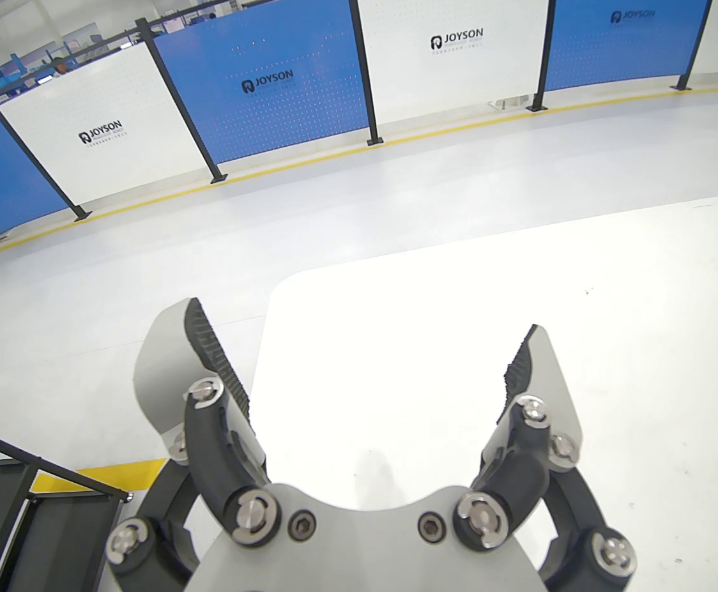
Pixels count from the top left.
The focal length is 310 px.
[request] Is point column 628, row 333 further back in the scene than point column 433, row 211? Return JSON.
[reply] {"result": false}
[request] Is point column 188, row 270 further back in the scene than point column 464, row 335? Return JSON.
[reply] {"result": true}
[request] Give me the depth of point column 274, row 214. Use metres. Return JSON.
[reply] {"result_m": 2.19}
